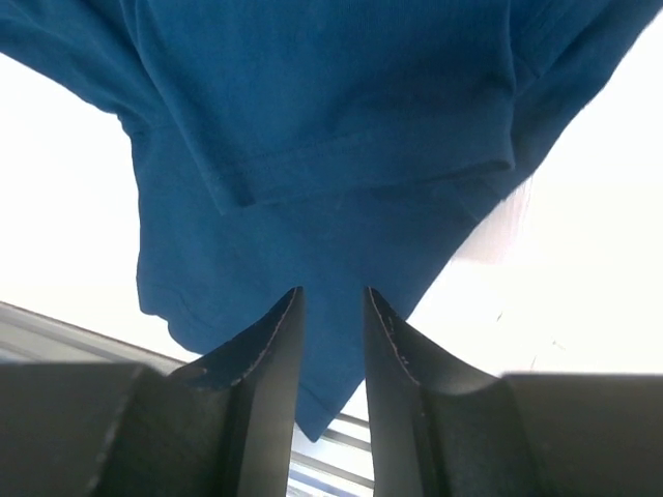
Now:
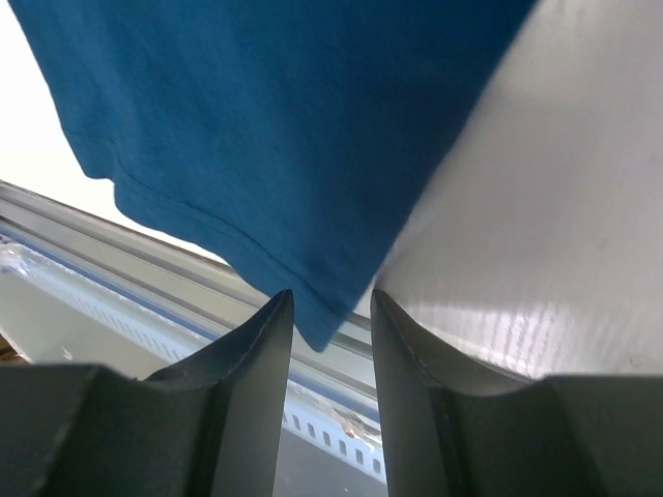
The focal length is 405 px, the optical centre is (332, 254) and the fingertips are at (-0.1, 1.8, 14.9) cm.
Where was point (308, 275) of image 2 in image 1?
[312, 385]
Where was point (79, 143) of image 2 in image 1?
[147, 290]
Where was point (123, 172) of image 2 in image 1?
[189, 315]
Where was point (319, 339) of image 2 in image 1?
[315, 430]
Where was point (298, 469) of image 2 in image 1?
out of view
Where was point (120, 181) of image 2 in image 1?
[181, 320]
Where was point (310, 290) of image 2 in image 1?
[312, 396]
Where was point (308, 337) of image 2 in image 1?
[306, 429]
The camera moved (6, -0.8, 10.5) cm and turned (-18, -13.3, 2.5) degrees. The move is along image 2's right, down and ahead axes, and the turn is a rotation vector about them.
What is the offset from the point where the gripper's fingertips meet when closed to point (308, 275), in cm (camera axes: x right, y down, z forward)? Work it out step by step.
In image 1: (312, 385)
Lens distortion: small
Without the rotation = (312, 385) rotated by (18, 13.3, -2.5) degrees = (409, 253)
Disparity in x = 409 − 308 = 101 px
Pixels from centre = 409 − 332 = 77 px
Depth = (focal length × move right − pixels from centre × move ahead) / disparity = (405 × 6 − 77 × 10.5) / 101 = (2430 − 808.5) / 101 = 1621.5 / 101 = 16.1 cm
Right of the camera = (x − centre x) × depth / focal length = (308 − 332) × 16.1 / 405 = -1.0 cm
Down from the camera = (y − centre y) × depth / focal length = (275 − 254) × 16.1 / 405 = 0.8 cm
From the fingertips = (right, down, depth) − fingertips = (-1.0, 0.8, 16.1) − (-0.1, 1.8, 14.9) = (-0.9, -1.0, 1.2) cm
Between the fingers? maybe
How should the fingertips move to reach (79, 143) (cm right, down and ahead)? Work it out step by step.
In image 1: (147, 290)
Lens distortion: small
Without the rotation = (147, 290) rotated by (18, 13.3, -2.5) degrees = (249, 168)
Disparity in x = 249 − 79 = 170 px
Pixels from centre = 249 − 332 = -83 px
Depth = (focal length × move right − pixels from centre × move ahead) / disparity = (405 × 6 − (-83) × 10.5) / 170 = (2430 − (-871.5)) / 170 = 3301.5 / 170 = 19.4 cm
Right of the camera ≈ -12.3 cm
Down from the camera ≈ -5.4 cm
From the fingertips = (right, down, depth) − fingertips = (-12.3, -5.4, 19.4) − (-0.1, 1.8, 14.9) = (-12.2, -7.2, 4.5) cm
Between the fingers? no
